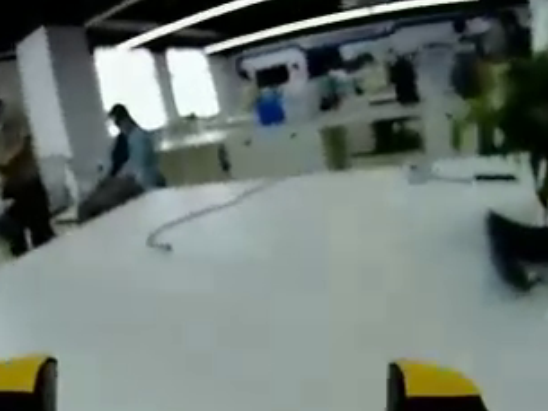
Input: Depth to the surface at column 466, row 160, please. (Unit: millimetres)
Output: 997mm.
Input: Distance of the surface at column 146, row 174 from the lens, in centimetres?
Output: 255.8cm.
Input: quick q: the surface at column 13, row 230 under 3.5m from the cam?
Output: Yes.
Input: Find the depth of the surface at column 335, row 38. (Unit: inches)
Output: 180.3in.
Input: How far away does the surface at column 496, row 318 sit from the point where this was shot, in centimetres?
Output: 36.6cm.
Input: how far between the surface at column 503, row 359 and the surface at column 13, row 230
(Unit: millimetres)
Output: 2626mm.
